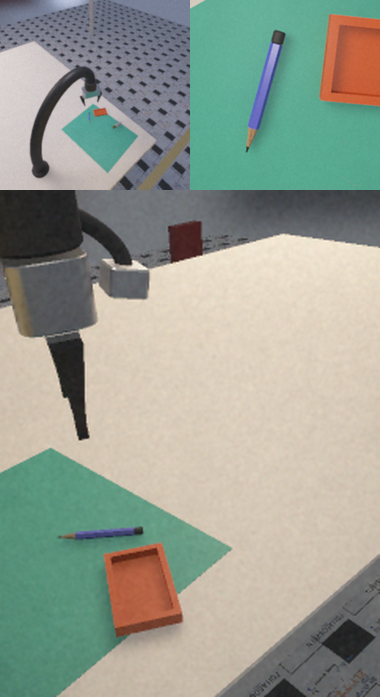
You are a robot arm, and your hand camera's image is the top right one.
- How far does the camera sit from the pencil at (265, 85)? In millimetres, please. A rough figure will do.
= 245
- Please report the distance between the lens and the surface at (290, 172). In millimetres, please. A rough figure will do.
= 267
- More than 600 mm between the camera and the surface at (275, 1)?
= No
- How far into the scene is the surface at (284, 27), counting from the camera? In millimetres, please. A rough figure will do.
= 245
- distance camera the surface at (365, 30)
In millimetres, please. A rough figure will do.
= 243
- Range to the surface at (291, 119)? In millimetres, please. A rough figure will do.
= 259
